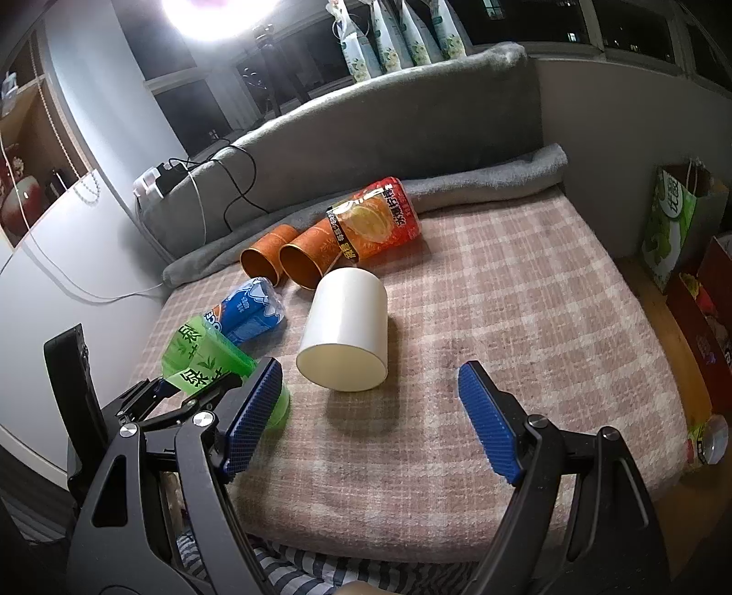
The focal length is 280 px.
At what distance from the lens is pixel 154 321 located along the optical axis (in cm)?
56.3

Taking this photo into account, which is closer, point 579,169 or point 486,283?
point 486,283

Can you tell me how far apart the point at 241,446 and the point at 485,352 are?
20.2 cm

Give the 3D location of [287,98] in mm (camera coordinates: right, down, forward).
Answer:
(-346, -820, 976)

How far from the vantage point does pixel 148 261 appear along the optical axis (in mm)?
566

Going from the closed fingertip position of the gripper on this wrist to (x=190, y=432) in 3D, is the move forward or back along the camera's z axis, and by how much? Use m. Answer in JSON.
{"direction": "back", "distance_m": 0.063}

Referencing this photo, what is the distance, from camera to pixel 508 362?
203 mm

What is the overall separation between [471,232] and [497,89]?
0.214 metres

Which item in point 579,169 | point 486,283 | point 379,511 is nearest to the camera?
point 379,511

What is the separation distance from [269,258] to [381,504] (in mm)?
320

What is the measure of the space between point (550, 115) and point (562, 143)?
5.2 cm

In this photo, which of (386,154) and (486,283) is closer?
(486,283)

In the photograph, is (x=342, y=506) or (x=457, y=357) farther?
(x=457, y=357)

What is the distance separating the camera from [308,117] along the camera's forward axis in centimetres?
35.4

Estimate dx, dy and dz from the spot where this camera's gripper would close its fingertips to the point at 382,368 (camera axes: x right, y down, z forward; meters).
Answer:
(0.010, 0.024, 0.082)

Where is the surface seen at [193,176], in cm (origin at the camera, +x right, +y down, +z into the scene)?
(-33.5, -21.7, 43.7)

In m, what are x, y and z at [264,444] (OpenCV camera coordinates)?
(-0.100, 0.150, 0.231)

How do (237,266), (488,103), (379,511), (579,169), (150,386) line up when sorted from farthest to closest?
(237,266)
(579,169)
(488,103)
(150,386)
(379,511)

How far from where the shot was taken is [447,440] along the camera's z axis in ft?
0.598

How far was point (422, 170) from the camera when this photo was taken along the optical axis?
39.9cm

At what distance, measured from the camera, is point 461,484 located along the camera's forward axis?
15.5 centimetres

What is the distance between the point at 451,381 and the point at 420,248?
18.1cm

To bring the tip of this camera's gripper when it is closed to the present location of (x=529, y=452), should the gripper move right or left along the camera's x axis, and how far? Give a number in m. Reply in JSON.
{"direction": "right", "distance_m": 0.047}

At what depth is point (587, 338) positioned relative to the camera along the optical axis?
0.182 m

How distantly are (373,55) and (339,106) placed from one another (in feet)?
0.677

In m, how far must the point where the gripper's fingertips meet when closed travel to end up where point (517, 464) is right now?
0.081

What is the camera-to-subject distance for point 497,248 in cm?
29.4
